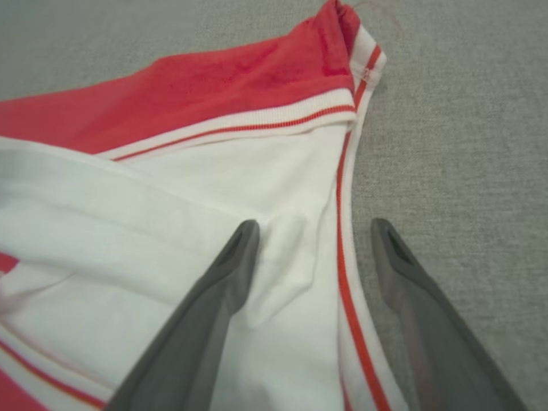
How far back is point (x=8, y=60) relative to the white panel at (x=167, y=200), as seen by the camera? Measure in meters. Return JSON.
Answer:
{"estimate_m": 0.134}
So how far away from us is point (x=494, y=390) in this picture? Measure in meters. Return JSON.
Answer:
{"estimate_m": 0.048}
Is the camera closer to point (x=252, y=97) than to point (x=250, y=290)? Return JSON.
Answer:
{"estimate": false}
